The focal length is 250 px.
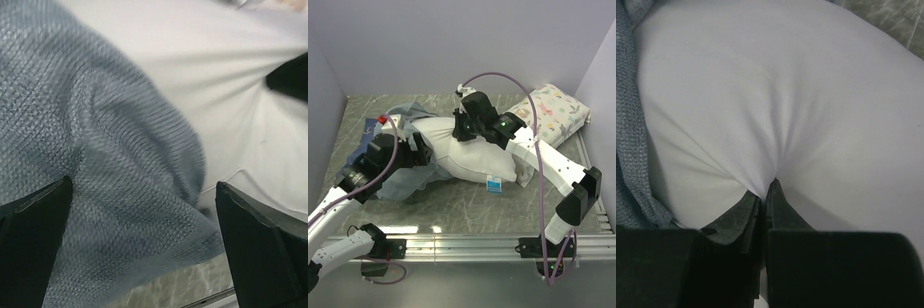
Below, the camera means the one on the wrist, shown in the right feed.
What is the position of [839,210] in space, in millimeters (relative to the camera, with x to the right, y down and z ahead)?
(48, 39, 173)

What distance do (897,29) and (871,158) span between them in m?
0.28

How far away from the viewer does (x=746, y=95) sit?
0.16 metres

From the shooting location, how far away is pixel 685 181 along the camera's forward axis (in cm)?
17.3

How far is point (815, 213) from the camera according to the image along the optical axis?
0.563 ft

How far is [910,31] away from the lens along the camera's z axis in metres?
0.35

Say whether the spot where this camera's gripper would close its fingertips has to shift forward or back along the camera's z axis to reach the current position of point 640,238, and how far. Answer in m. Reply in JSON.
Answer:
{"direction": "back", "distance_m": 0.116}

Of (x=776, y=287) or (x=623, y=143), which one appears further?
(x=623, y=143)

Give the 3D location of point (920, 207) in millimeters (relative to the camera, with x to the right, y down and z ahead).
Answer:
(105, 37, 172)

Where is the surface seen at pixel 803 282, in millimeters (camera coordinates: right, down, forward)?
(4, 15, 30)

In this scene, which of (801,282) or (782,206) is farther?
(782,206)

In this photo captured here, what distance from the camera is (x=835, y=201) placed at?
0.17 meters

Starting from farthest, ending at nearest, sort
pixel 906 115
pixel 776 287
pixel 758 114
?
pixel 906 115
pixel 758 114
pixel 776 287

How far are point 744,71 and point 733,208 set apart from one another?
10.7cm

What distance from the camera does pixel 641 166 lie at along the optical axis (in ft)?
0.58

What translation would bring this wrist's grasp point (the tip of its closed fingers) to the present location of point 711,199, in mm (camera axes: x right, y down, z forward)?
(-37, 13, 18)

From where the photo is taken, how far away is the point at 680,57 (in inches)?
6.82

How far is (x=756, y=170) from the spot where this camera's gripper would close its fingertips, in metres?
0.01

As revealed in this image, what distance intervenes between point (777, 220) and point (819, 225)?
0.10 meters

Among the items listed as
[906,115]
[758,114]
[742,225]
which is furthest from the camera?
[906,115]

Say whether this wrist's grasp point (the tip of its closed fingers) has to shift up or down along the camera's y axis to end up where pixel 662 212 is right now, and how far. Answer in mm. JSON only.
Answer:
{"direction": "down", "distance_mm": 25}

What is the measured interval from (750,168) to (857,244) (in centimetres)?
11.1

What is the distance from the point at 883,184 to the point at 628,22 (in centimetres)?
21.8

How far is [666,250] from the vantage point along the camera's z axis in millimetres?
33

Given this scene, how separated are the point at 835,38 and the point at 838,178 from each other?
0.360ft

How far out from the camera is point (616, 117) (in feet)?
0.57

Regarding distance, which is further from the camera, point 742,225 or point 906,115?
point 906,115
